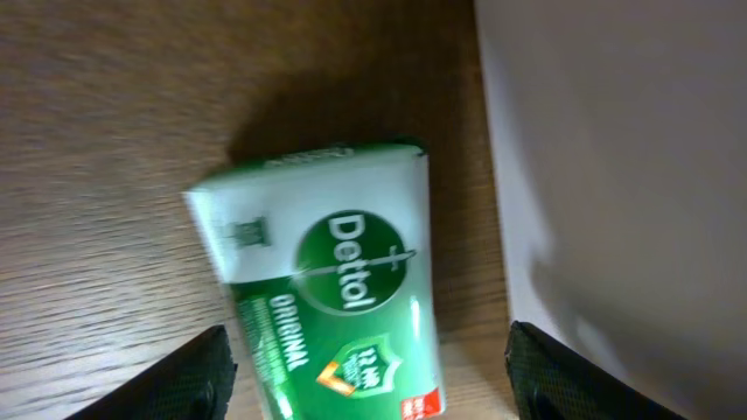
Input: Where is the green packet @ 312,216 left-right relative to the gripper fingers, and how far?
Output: left: 0.014 m
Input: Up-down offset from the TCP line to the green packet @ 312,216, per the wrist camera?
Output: up: 0.033 m
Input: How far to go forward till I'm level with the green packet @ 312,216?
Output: 0.007 m
